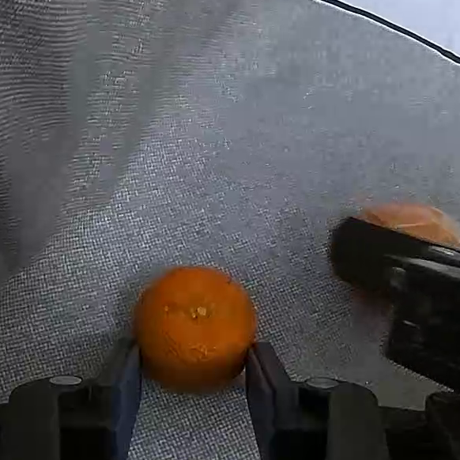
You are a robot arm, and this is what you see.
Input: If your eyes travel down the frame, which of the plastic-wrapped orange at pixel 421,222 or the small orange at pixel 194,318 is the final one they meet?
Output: the small orange
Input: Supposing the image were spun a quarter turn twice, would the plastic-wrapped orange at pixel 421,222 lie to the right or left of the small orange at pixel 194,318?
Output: left
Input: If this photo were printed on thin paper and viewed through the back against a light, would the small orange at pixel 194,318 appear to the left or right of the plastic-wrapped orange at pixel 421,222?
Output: right
